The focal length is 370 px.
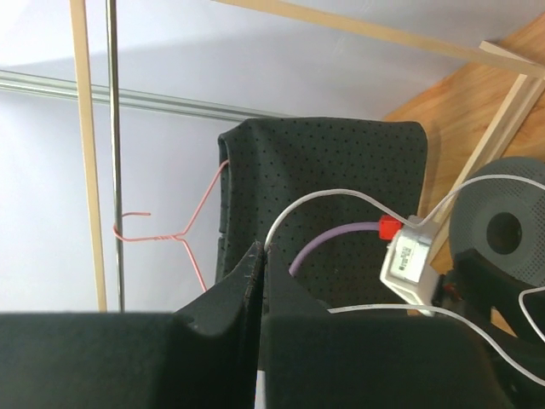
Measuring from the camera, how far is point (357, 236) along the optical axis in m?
0.652

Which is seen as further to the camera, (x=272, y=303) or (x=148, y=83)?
(x=148, y=83)

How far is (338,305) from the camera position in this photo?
649 mm

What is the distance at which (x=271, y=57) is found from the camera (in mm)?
672

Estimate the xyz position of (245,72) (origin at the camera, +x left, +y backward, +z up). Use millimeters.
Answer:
(53, -725, 263)

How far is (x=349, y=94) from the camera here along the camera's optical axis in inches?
31.06

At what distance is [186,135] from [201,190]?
0.464 ft

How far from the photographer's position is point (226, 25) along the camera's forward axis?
59.1 centimetres

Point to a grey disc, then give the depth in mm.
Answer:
(536, 213), 423 mm

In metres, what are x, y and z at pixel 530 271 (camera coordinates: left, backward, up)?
(-0.305, -0.423, -0.079)

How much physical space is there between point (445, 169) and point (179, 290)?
632 mm

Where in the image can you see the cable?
(339, 191)

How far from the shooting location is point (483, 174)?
19.85 inches

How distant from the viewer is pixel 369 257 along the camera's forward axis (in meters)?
0.667

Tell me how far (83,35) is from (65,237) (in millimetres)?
560

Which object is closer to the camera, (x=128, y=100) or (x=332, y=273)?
(x=332, y=273)

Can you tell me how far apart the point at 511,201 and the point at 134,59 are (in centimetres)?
67.8

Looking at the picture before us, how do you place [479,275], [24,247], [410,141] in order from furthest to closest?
1. [24,247]
2. [410,141]
3. [479,275]

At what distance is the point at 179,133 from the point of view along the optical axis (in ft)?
2.939
